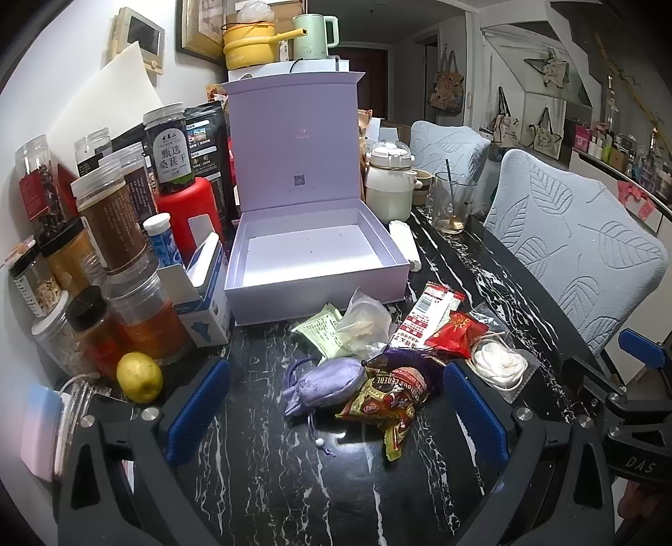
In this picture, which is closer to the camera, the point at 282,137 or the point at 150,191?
the point at 150,191

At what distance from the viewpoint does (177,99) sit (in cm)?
51.9

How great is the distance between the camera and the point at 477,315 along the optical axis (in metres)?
0.298

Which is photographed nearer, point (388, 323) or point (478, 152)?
point (388, 323)

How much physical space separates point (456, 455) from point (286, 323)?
239 mm

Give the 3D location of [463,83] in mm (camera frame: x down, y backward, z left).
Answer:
(-1644, -1429, -1052)

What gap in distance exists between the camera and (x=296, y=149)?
0.395m

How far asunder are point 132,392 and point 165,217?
190 millimetres

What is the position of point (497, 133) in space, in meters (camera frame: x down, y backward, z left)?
(-1.190, -1.481, -1.283)

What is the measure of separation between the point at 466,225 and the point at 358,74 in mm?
385

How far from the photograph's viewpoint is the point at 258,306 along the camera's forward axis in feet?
0.954

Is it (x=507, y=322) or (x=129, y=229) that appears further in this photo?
(x=507, y=322)

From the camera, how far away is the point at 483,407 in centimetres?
7.0

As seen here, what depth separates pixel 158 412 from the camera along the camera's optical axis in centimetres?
6.2

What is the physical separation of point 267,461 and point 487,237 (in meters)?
0.548

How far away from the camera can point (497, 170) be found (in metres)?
1.741

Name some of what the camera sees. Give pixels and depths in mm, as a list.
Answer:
- counter (294, 483): 165 mm

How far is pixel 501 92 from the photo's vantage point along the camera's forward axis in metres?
1.315
